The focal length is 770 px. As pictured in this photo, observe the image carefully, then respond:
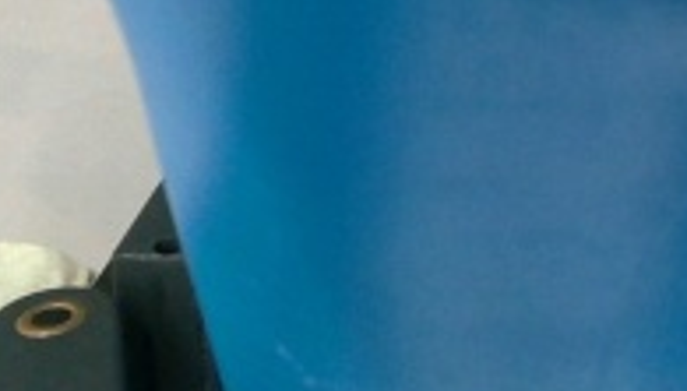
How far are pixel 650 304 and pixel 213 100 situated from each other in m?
0.033

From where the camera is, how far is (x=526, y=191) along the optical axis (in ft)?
0.154

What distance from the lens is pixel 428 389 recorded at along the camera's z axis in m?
0.063

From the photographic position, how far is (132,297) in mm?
83

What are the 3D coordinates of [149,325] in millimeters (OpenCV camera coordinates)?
(-20, 14, 83)

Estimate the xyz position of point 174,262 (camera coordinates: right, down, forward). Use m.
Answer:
(-0.018, 0.007, 0.083)

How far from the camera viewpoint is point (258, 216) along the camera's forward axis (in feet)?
0.180

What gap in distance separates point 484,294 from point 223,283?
2.2cm

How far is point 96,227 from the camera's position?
106.7cm

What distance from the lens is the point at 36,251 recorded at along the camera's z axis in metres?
0.429

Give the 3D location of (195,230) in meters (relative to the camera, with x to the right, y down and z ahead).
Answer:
(-0.012, 0.003, 0.061)

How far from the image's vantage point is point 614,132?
44mm

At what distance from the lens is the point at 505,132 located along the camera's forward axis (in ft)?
0.145

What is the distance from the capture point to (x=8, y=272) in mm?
406
